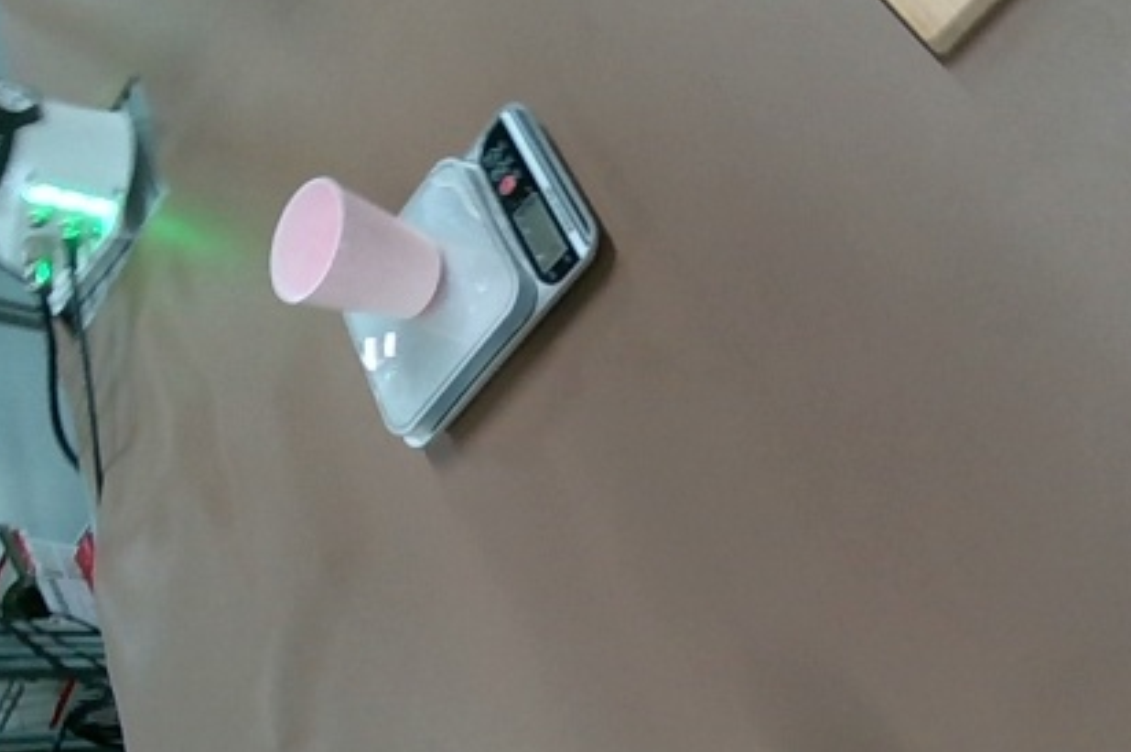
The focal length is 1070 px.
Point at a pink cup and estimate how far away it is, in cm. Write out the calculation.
Location: (341, 251)
Endpoints: (275, 229), (437, 283)
Span in pixels = sqrt((437 - 275)^2 + (283 - 229)^2) = 171 px
Real span: about 10.2 cm
Depth = focal length * real span / span in pixels = 1070 * 10.2 / 171 = 63.8 cm
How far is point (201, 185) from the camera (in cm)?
100.2
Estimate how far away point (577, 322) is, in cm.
65.4
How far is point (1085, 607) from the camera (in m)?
0.439
